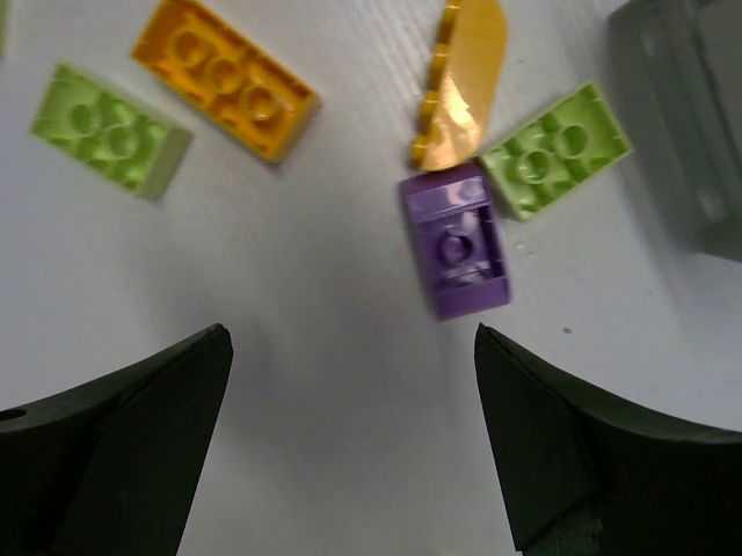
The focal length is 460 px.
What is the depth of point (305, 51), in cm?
18.4
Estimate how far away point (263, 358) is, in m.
0.216
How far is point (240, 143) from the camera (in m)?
0.192
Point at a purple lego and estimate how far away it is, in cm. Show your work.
Location: (449, 203)
Edge pixels: (419, 251), (496, 231)
Apparent size = sqrt((496 - 419)^2 + (251 - 231)^2) = 80 px
Physical size: about 3.1 cm
Distance = focal length * physical size / apparent size = 460 * 3.1 / 80 = 17.8 cm
